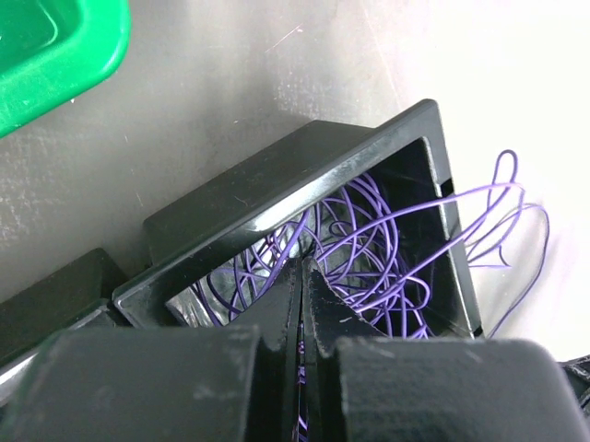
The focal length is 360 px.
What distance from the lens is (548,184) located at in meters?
0.308

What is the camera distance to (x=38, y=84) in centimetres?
8.7

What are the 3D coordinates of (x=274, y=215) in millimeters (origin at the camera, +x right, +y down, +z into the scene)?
(-8, -2, 109)

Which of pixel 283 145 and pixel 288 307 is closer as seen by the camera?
pixel 288 307

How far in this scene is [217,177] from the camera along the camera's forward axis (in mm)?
175

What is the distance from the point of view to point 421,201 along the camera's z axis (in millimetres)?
145

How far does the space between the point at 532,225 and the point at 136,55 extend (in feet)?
1.082

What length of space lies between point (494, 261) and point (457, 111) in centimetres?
14.4

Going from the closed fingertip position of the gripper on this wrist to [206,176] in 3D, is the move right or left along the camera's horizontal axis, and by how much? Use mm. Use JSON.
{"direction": "left", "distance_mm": 47}

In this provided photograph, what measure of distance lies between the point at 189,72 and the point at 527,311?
0.383 metres

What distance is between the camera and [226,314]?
185 mm

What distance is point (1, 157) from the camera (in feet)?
0.451

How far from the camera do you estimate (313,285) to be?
109mm

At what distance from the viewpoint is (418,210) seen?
149 mm

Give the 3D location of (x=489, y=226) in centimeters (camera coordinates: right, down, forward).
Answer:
(15.4, 0.4, 28.9)

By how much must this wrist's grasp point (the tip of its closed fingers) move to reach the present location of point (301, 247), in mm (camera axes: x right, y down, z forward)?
(0, -5, 47)

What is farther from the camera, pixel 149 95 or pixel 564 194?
pixel 564 194

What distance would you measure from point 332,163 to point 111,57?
67 millimetres

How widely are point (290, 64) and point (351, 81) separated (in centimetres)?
3.7

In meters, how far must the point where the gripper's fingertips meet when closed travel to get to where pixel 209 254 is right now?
0.054

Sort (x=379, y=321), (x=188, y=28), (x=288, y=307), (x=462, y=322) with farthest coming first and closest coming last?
(x=379, y=321)
(x=462, y=322)
(x=188, y=28)
(x=288, y=307)

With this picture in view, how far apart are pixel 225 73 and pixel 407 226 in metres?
0.108

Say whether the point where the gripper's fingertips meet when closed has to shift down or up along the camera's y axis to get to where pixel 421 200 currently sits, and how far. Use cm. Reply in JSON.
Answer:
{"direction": "up", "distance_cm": 2.8}

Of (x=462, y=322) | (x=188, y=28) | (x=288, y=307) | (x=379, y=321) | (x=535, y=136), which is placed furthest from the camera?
(x=535, y=136)

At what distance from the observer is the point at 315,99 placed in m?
0.188

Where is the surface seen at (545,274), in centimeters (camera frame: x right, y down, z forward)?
(24.5, 5.3, 35.5)

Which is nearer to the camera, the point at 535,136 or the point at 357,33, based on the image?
the point at 357,33
